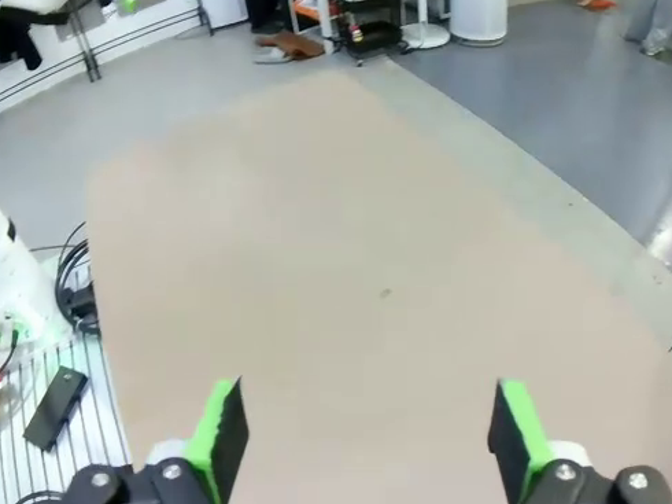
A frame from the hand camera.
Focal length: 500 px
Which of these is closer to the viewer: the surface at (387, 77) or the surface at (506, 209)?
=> surface at (506, 209)
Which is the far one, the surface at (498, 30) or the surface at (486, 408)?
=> surface at (498, 30)
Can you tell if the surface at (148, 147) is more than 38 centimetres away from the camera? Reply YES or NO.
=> YES
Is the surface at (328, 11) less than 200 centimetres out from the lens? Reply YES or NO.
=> NO
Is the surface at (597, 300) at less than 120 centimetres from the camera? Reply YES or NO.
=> YES
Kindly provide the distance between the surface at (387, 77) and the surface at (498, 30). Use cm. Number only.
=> 88.3
